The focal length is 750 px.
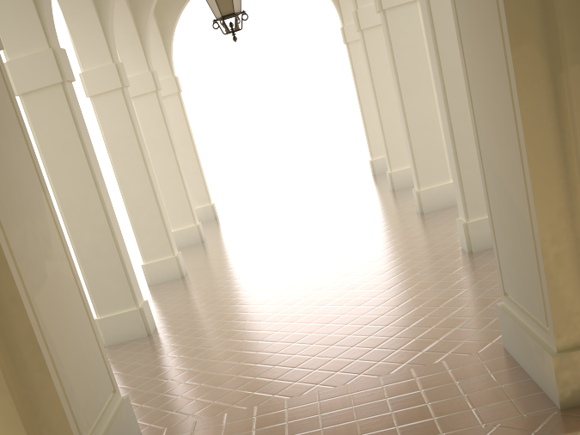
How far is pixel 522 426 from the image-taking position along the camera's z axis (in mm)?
5281

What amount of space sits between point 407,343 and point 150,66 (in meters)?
12.0

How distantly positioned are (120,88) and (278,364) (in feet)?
25.3

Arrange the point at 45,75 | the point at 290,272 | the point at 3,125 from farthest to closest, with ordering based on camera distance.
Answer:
the point at 290,272, the point at 45,75, the point at 3,125

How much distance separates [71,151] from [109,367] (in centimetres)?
439

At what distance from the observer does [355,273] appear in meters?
11.1

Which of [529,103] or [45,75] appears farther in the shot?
[45,75]

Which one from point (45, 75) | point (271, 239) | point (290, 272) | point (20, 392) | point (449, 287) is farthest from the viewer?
point (271, 239)

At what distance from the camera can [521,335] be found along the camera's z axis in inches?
241

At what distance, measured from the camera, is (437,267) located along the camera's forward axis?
1023cm

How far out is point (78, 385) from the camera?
5861 mm

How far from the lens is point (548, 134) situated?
5173mm

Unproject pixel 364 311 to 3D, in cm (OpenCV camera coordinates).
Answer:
(91, 113, 910)

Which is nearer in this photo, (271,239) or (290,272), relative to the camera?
(290,272)

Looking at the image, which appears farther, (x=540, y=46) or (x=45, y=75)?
(x=45, y=75)

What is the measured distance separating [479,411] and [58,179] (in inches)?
271

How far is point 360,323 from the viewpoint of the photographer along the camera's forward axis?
867 cm

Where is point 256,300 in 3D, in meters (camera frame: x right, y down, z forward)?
(-0.49, 1.21, 11.08)

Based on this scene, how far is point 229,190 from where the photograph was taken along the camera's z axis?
29.6 meters

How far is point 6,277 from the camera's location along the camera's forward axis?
207 inches

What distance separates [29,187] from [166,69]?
623 inches

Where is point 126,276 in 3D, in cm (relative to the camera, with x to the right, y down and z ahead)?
(-231, 82, 1061)

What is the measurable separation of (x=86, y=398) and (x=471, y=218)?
6.32 metres
